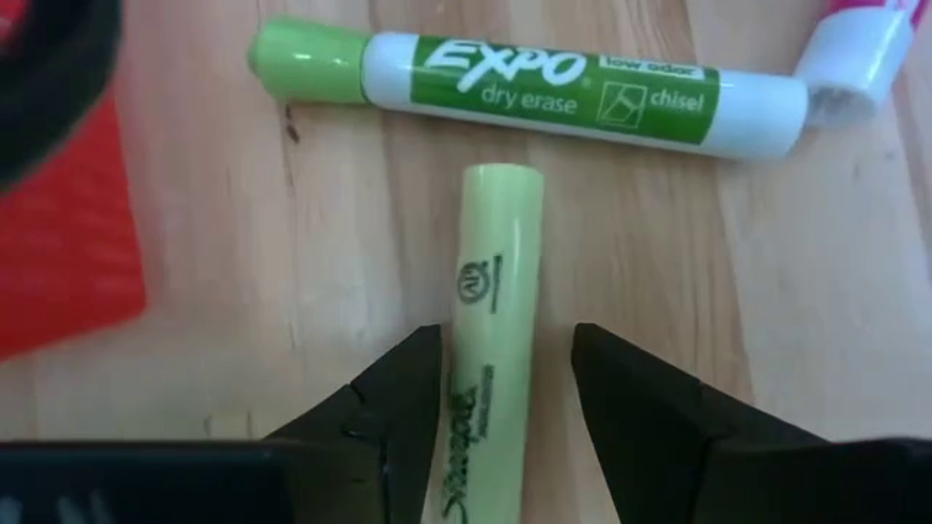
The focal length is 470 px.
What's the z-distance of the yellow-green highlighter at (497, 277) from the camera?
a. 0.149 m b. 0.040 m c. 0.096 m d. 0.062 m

c

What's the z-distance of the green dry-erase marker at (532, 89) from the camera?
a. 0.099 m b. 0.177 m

a

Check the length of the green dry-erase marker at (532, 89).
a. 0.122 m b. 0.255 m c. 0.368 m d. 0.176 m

a

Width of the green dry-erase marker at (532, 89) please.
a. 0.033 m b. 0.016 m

b

